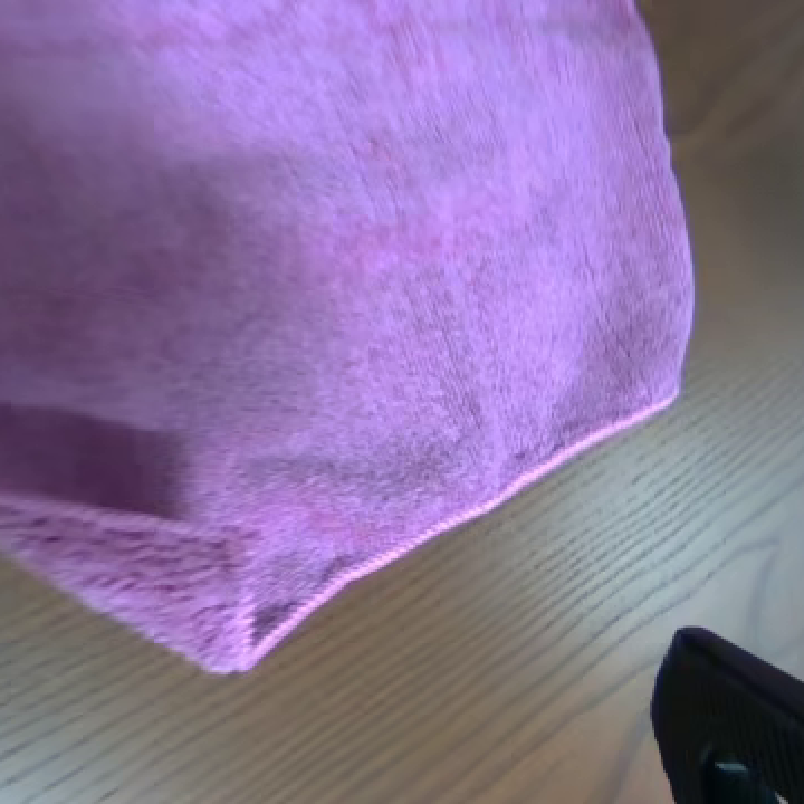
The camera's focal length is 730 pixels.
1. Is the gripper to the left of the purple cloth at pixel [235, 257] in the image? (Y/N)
N
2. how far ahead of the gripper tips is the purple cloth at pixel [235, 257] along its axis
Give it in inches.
4.3 inches
